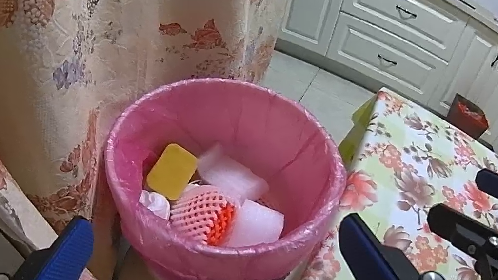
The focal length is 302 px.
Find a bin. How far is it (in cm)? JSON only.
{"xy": [225, 199], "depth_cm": 33.5}
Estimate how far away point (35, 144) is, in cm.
18.6
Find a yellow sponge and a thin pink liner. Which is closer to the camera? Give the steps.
Yellow sponge: at (172, 170), depth ≈ 39.2 cm
Thin pink liner: at (315, 150), depth ≈ 33.3 cm
Comparison: 33.3 < 39.2
Answer: thin pink liner
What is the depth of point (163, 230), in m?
0.217
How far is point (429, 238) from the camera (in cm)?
31.4
